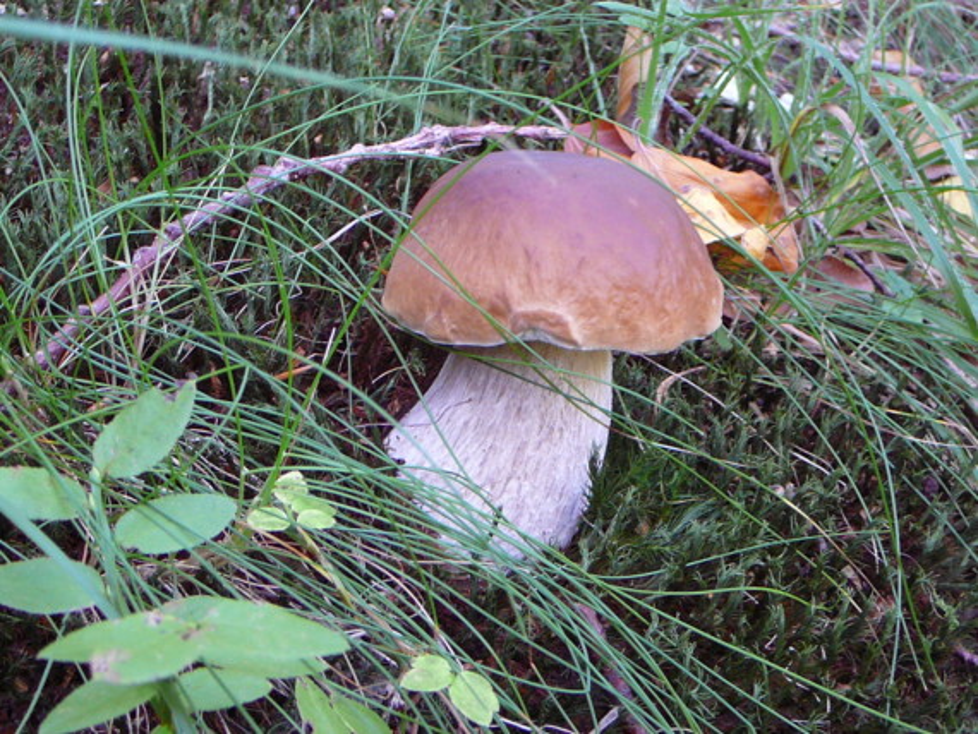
In actual size, not how it looks in the picture, is the curled dry leaf at pixel (694, 175) or the green leaf at pixel (254, 633) bigger?
(A) the green leaf (B) the curled dry leaf
-> B
Please work out how wide the mushroom at pixel (537, 326) is.
(A) 4 inches (B) 2 inches
-> A
In terms of depth, which comes first from the camera: the curled dry leaf at pixel (694, 175) or the mushroom at pixel (537, 326)?
(A) the mushroom (B) the curled dry leaf
-> A
Planning a pinch grasp: is the white mushroom stem at pixel (512, 436) narrower than the 1 inch finger gap?
(A) No (B) Yes
-> A
